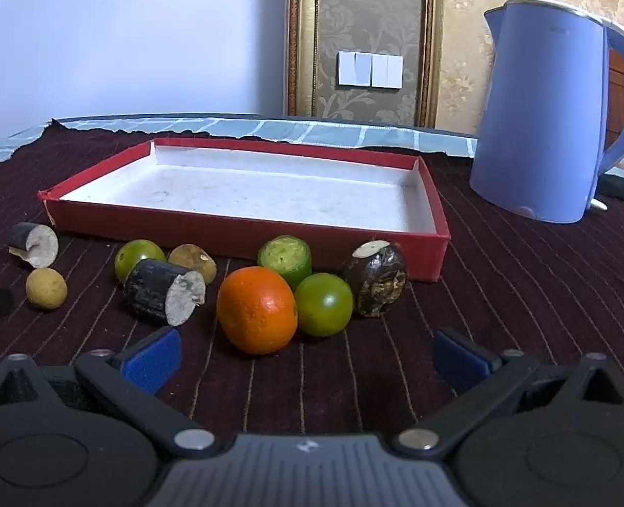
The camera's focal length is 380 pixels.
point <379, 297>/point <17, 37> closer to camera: point <379, 297>
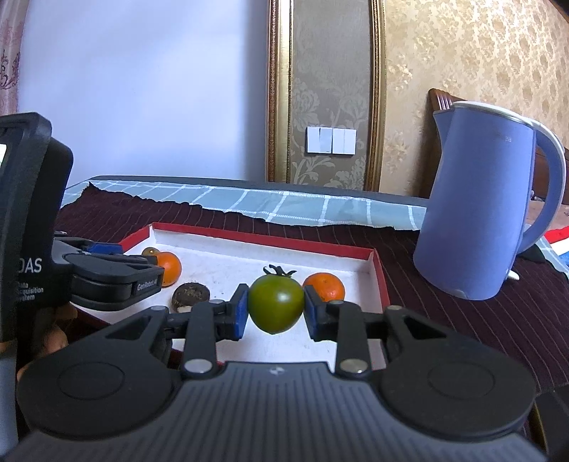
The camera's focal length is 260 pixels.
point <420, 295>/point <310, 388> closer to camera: point <310, 388>
